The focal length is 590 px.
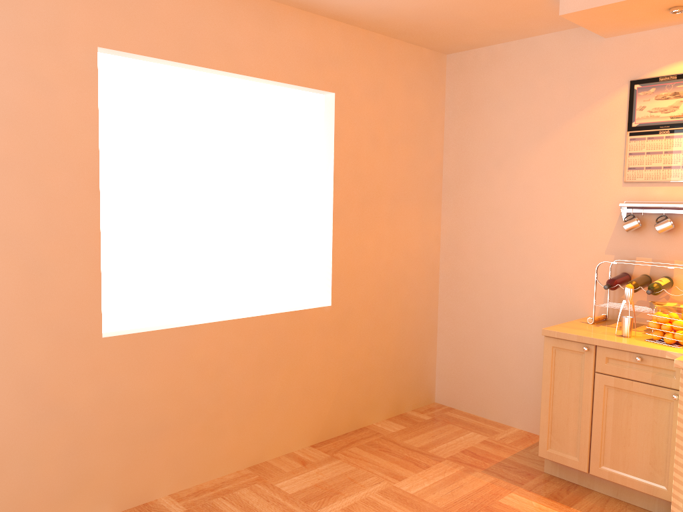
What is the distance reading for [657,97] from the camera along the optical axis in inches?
135

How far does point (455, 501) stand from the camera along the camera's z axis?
3.14m

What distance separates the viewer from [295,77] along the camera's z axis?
351cm

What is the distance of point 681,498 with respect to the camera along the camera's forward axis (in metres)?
2.75

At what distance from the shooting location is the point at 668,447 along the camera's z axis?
9.56ft

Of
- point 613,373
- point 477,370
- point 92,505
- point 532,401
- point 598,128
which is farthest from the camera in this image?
point 477,370

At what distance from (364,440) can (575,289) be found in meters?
1.70

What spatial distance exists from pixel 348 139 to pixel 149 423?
208 cm

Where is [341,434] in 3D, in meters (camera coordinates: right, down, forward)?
(0.00, 1.21, 4.01)

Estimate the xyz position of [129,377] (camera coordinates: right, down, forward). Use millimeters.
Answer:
(-1054, 602, 2944)

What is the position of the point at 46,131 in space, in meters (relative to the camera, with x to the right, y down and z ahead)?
(-1.29, -0.55, 2.59)

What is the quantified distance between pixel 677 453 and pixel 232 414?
2278mm

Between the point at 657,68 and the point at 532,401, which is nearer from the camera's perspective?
the point at 657,68

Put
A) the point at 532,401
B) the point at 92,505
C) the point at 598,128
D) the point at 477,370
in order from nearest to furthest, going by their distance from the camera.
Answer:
the point at 92,505 < the point at 598,128 < the point at 532,401 < the point at 477,370

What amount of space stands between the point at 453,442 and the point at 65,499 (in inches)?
92.2

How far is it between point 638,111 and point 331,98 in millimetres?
1843

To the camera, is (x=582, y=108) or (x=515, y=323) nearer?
(x=582, y=108)

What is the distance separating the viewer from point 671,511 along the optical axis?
2.79 meters

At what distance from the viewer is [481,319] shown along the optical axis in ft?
14.3

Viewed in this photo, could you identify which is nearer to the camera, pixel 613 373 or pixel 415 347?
pixel 613 373

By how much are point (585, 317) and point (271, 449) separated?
2150 mm

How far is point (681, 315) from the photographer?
3.06 metres

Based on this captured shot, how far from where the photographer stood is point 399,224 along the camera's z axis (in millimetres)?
4251
